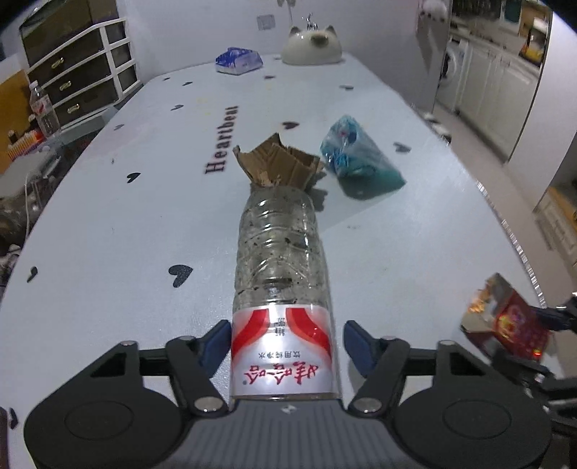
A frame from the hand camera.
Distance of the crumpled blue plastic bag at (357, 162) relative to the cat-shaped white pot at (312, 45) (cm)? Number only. 56.5
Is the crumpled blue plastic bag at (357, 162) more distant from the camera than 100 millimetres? Yes
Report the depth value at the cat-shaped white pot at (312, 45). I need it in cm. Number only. 55.0
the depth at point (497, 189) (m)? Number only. 1.392
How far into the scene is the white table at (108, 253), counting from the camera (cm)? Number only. 26.1
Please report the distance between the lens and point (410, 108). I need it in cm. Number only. 43.4
